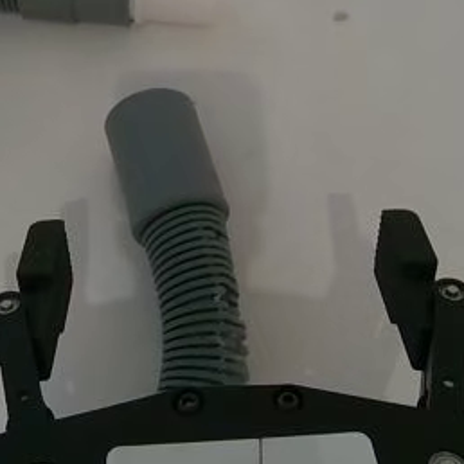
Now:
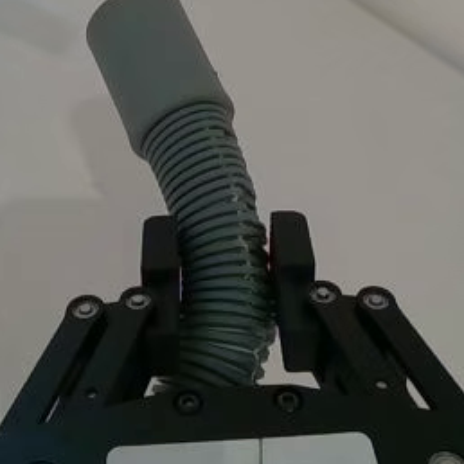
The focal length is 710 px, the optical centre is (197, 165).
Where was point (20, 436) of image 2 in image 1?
on the gripper
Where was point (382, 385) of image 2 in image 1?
on the gripper
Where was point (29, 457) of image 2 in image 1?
on the gripper
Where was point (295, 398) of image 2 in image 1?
on the gripper
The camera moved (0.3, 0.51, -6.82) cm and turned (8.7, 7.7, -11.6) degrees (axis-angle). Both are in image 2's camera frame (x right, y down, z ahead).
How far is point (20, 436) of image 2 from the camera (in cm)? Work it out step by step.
In image 1: it moves with the camera, so can't triangulate
Depth ~ 11.0 cm
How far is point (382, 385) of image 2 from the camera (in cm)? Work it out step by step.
In image 1: it moves with the camera, so can't triangulate
Depth ~ 12.7 cm
